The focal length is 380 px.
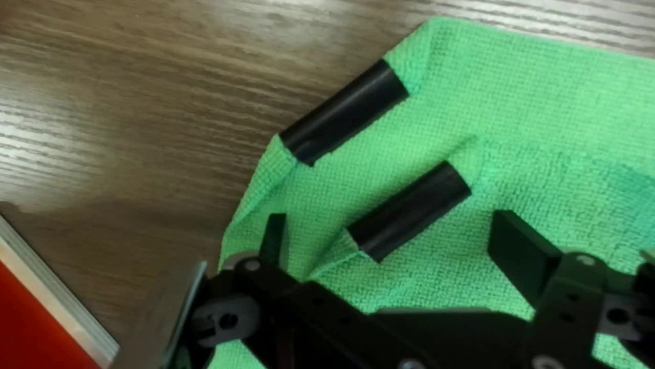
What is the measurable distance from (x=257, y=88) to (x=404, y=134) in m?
0.061

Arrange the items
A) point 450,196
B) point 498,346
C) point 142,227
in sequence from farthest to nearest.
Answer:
point 142,227, point 450,196, point 498,346

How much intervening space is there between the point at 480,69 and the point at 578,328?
9.6 cm

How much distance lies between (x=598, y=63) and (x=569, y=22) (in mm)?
19

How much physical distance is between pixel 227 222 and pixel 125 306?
6.6 cm

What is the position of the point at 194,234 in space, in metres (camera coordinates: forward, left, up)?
(0.166, 0.059, -0.021)

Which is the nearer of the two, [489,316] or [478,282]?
[489,316]

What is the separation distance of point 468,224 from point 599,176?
0.051m

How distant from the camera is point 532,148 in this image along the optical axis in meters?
0.144

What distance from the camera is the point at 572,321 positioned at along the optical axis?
0.261 feet

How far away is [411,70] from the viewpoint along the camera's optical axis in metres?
0.137

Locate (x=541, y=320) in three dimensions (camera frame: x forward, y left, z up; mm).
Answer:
(80, -45, -29)

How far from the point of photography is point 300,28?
145 mm

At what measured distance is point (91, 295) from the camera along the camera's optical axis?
0.174 m

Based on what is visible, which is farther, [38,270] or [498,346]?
[38,270]

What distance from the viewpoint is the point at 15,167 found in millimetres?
161

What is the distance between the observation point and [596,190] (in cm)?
14.3

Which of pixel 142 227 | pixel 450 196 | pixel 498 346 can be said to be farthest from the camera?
pixel 142 227

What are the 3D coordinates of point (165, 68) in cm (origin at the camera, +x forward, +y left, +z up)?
(15.0, 6.5, 4.7)

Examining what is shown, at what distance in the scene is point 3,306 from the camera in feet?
0.551

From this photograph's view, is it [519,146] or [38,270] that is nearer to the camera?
[519,146]

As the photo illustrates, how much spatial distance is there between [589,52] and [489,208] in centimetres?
6.7

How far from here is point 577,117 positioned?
0.460 ft
